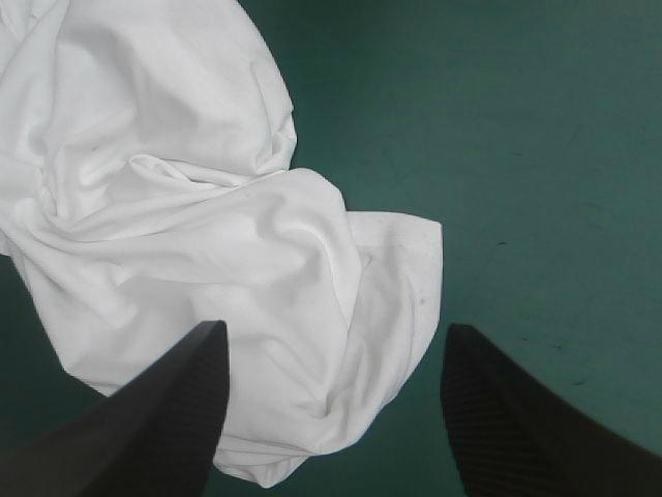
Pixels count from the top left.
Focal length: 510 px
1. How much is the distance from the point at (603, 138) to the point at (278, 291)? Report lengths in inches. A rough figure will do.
~8 inches
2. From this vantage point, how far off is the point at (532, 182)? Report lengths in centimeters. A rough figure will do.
It's 31 centimeters away.
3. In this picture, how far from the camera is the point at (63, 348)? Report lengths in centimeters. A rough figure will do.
Roughly 33 centimeters from the viewpoint.
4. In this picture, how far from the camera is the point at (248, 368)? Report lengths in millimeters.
282 millimeters.
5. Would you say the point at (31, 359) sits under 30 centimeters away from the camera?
No.
